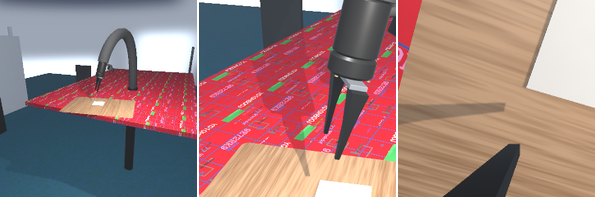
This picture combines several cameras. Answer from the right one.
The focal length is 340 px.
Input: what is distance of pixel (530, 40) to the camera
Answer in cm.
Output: 22.3
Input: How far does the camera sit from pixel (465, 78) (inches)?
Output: 9.6
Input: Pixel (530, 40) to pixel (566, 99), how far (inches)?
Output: 2.0
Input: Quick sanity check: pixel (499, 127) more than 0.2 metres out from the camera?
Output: yes
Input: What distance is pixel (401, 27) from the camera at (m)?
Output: 0.231
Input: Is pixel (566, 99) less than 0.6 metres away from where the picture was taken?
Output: yes
